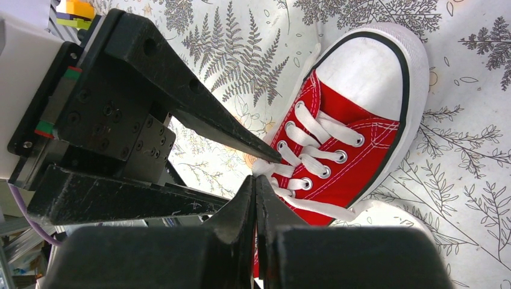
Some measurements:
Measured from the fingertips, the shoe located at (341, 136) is 7 centimeters away.
